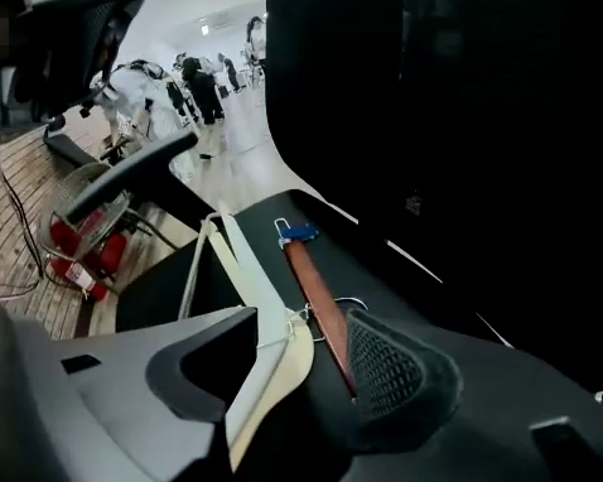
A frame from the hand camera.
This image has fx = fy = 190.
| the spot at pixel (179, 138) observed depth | 22.1 cm |
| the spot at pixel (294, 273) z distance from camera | 26.0 cm |
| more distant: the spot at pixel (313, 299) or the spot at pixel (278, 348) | the spot at pixel (313, 299) |
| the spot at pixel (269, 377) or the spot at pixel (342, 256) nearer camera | the spot at pixel (269, 377) |
